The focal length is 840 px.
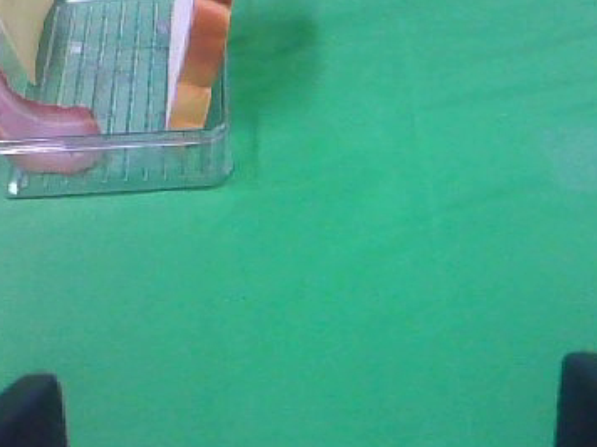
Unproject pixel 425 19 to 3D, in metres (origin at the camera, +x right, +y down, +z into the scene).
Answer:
(0.083, -0.134, 0.546)

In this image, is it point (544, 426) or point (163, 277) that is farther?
point (163, 277)

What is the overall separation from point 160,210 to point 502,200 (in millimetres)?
184

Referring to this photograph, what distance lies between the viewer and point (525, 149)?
1.556 ft

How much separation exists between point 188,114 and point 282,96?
0.237 ft

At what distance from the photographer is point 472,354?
0.395 metres

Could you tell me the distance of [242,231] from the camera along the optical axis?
440 millimetres

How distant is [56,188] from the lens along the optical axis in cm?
45.8

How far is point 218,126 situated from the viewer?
0.442m

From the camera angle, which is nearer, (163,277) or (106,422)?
(106,422)

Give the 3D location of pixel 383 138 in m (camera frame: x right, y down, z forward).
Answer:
(0.049, -0.049, 0.481)

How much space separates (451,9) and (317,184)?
0.580 ft

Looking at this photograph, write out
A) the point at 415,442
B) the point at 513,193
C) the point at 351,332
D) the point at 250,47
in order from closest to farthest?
the point at 415,442, the point at 351,332, the point at 513,193, the point at 250,47

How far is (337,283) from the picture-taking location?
420mm

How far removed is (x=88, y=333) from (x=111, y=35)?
0.222 meters

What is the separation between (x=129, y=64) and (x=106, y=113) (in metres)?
0.044

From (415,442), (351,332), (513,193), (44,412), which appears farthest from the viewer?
(513,193)

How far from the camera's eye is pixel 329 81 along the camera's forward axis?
51.1 centimetres

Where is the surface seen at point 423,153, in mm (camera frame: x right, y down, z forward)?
(71, -40, 473)

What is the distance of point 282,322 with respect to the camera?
1.332 ft

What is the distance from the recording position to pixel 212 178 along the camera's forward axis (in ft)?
1.511

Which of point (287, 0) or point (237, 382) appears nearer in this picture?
point (237, 382)

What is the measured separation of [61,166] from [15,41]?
9.4cm
